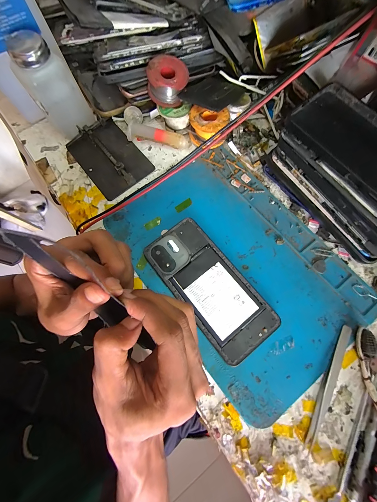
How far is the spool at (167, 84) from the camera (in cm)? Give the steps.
Opposite edges: (168, 54), (168, 107)
True span parallel to the image plane ~ 7.0 cm
Span in the image = 107 - 54 = 53 px
Focal length ~ 210 px
Distance from the camera = focal length * true span / span in the image = 210 * 7.0 / 53 = 27.7 cm
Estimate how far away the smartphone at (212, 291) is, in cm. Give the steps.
Opposite edges: (161, 235), (258, 346)
True span parallel to the image plane ~ 16.9 cm
Span in the image = sqrt((258 - 161)**2 + (346 - 235)**2) = 147 px
Distance from the camera = focal length * true span / span in the image = 210 * 16.9 / 147 = 24.1 cm
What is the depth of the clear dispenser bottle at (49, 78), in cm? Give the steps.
Opposite edges: (13, 33), (82, 128)
True span parallel to the image plane ~ 15.4 cm
Span in the image = sqrt((82 - 13)**2 + (128 - 33)**2) = 117 px
Distance from the camera = focal length * true span / span in the image = 210 * 15.4 / 117 = 27.6 cm
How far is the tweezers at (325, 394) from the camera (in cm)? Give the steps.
Opposite edges: (346, 325), (308, 449)
True span parallel to the image plane ~ 13.1 cm
Span in the image = sqrt((346 - 308)**2 + (449 - 325)**2) = 130 px
Distance from the camera = focal length * true span / span in the image = 210 * 13.1 / 130 = 21.2 cm
